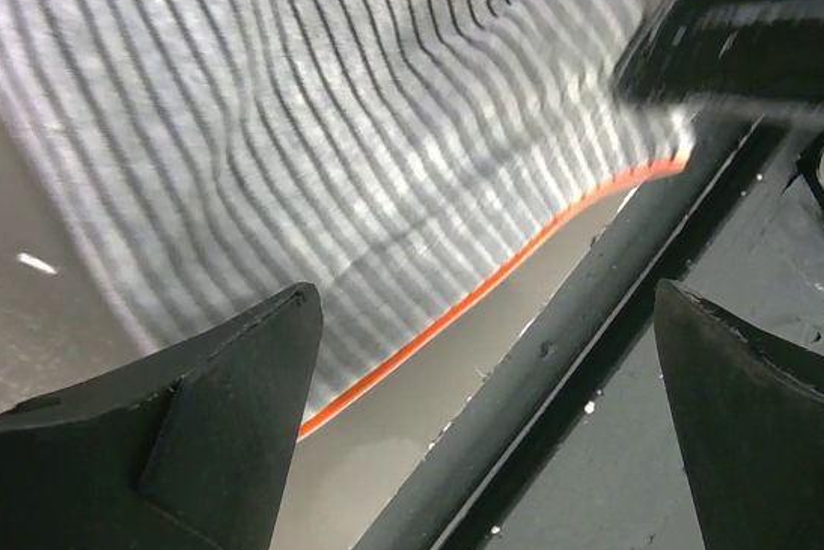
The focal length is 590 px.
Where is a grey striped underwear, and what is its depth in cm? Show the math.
Location: (277, 73)
Opposite edges: (17, 138), (690, 138)
Apparent size = 690 − 17 = 673 px
Actual size ≈ 17.5 cm
Distance from the camera = focal length × actual size / apparent size = 590 × 17.5 / 673 = 15.3 cm
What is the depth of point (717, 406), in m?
0.107
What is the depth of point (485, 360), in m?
0.190
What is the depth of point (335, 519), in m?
0.175
